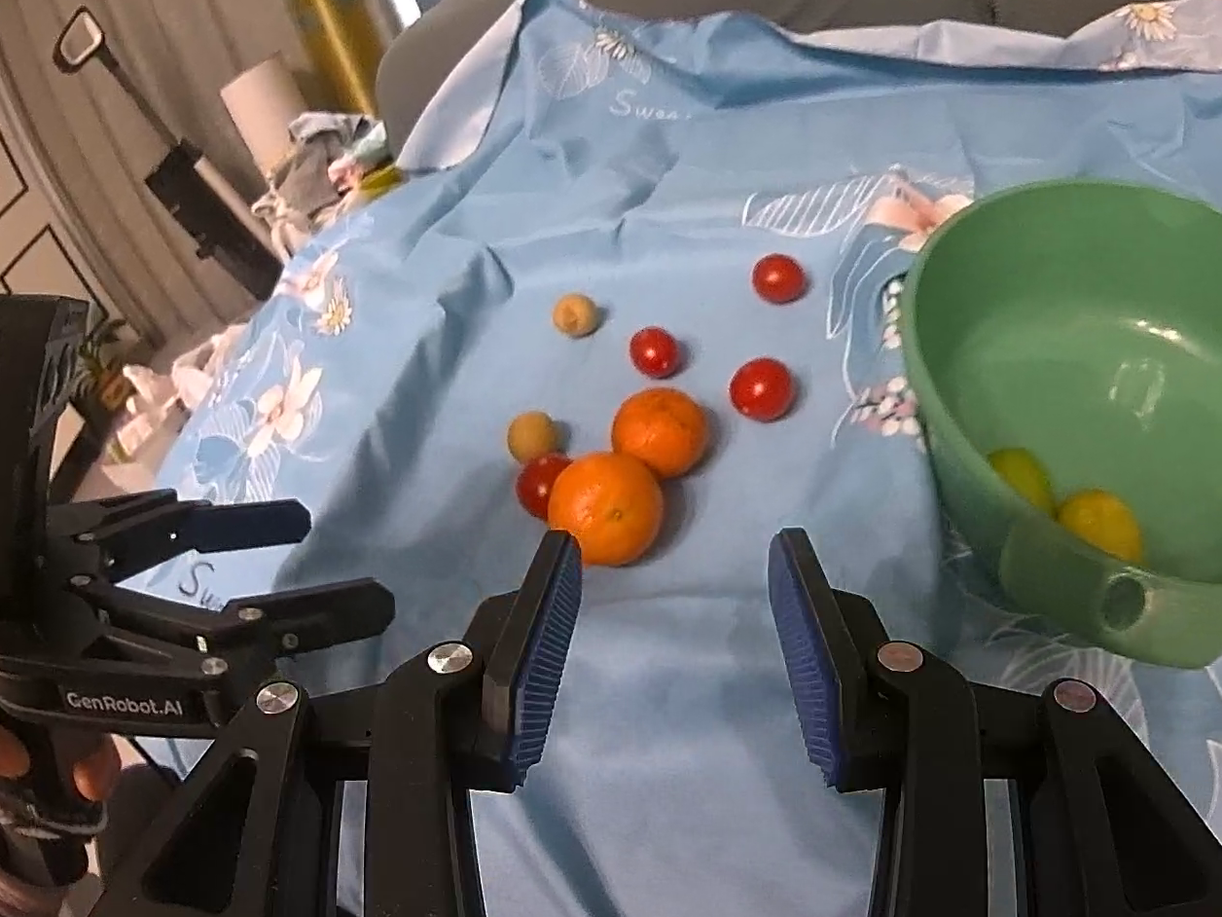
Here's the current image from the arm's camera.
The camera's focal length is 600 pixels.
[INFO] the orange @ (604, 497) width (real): 4.4cm
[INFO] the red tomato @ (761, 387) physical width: 2.9cm
